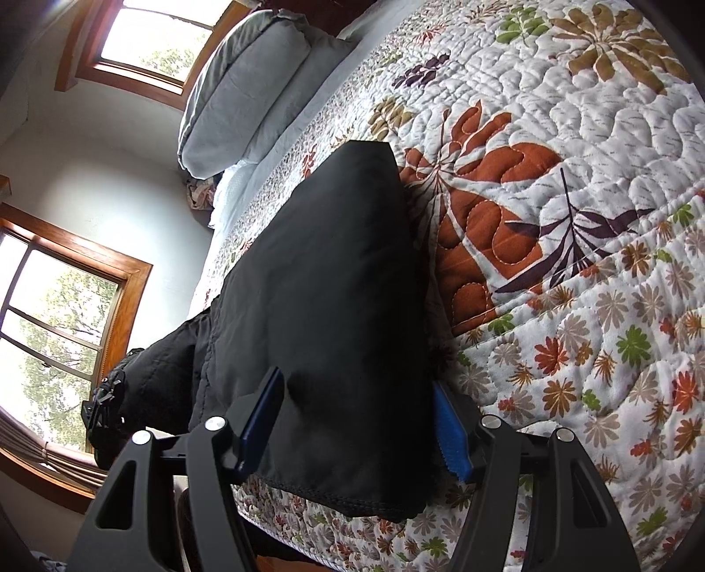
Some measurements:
<question>quick q: the quilt seen at 573,219 farther from cam than the point at 148,141?
[A] No [B] Yes</question>
<answer>[A] No</answer>
<question>What's the camera depth reading for the point at 339,315?
[A] 12 cm [B] 19 cm</question>
<answer>[A] 12 cm</answer>
<question>Say how far the point at 395,500 is from the quilt seen at 573,219.
[A] 3 cm [B] 26 cm [C] 13 cm [D] 7 cm</question>
<answer>[C] 13 cm</answer>
<question>What distance is the point at 550,232 from the camera at?
[A] 5 cm [B] 9 cm [C] 3 cm [D] 2 cm</question>
<answer>[B] 9 cm</answer>
<question>The point at 395,500 closer than 6 cm to the lens?
[A] Yes [B] No</question>
<answer>[B] No</answer>
<question>Determine whether the point at 509,211 is located at a distance greater than 30 cm from the camera.
[A] Yes [B] No</question>
<answer>[B] No</answer>
<question>Between the point at 550,232 and the point at 148,141, how far is it?
[A] 425 cm [B] 269 cm [C] 170 cm [D] 107 cm</question>
<answer>[B] 269 cm</answer>
<question>Depth ordering question: the point at 135,193 in front of the point at 376,76 relative to the camera?
[A] Yes [B] No</question>
<answer>[B] No</answer>
